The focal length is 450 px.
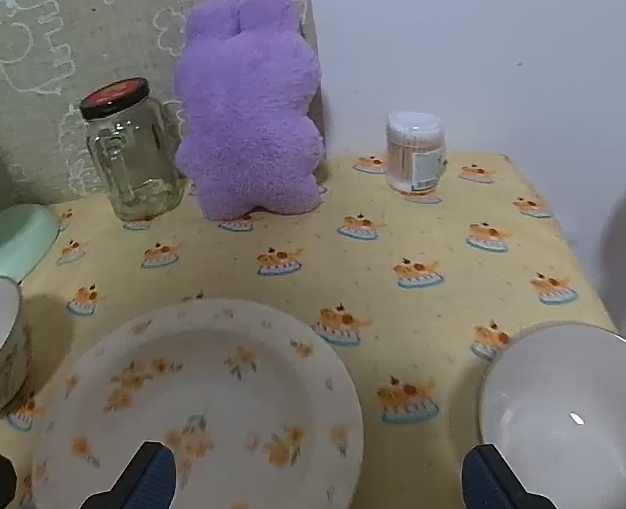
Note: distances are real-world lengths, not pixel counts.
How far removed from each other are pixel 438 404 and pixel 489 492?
7.39 inches

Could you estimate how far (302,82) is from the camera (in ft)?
1.243

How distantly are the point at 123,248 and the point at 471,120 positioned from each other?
0.408m

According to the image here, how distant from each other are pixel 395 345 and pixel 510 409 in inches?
4.08

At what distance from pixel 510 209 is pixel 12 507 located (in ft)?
1.631

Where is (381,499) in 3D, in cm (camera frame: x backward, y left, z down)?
(-22.1, -3.9, 13.5)

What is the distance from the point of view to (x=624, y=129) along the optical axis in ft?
1.590

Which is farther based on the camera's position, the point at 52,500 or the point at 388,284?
the point at 388,284

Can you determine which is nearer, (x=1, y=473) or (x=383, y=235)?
(x=1, y=473)

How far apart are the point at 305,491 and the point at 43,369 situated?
250 mm

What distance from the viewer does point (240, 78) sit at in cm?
36.7

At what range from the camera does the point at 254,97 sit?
371 millimetres

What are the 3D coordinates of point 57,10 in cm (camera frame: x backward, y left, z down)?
(-37.4, 26.9, -27.7)

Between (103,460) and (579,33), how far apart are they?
61.6cm

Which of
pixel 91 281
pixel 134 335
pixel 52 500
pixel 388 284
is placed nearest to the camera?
pixel 52 500

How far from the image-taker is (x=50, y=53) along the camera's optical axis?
1.327 ft

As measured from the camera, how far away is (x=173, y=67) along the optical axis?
0.437 m

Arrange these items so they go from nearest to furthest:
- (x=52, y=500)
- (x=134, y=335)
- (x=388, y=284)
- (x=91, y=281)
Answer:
(x=52, y=500), (x=134, y=335), (x=388, y=284), (x=91, y=281)

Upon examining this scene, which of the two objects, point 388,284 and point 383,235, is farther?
point 383,235

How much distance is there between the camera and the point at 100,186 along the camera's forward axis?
518 millimetres

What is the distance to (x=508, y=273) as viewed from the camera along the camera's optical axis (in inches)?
13.71

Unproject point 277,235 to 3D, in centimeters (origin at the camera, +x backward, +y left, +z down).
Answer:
(-40.8, 3.2, -1.7)

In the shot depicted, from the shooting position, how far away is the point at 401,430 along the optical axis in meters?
0.253
